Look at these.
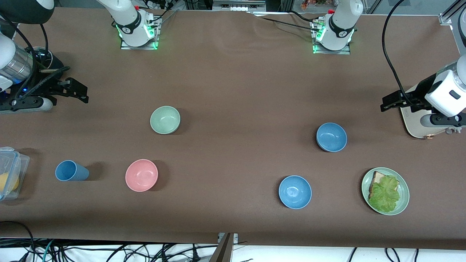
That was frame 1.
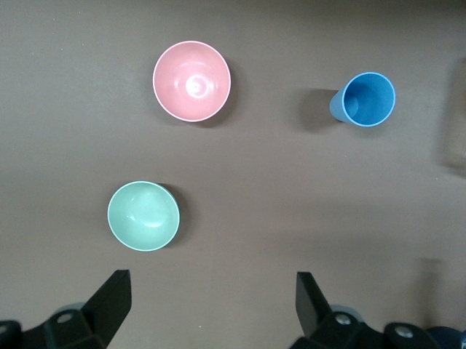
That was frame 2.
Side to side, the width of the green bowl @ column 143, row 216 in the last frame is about 133 millimetres.
